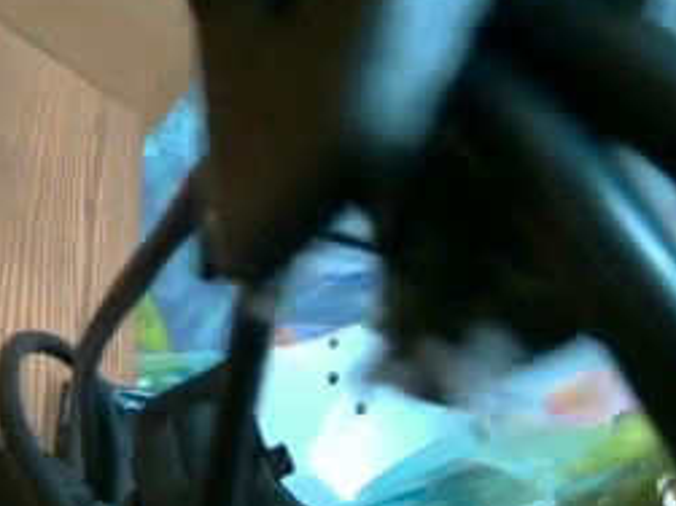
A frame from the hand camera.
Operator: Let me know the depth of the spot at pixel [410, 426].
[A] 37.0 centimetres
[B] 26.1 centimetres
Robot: [A] 37.0 centimetres
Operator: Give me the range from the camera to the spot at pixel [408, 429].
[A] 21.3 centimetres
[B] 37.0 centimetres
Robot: [B] 37.0 centimetres
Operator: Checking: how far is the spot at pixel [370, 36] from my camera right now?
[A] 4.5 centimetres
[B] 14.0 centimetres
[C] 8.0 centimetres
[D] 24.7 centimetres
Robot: [A] 4.5 centimetres
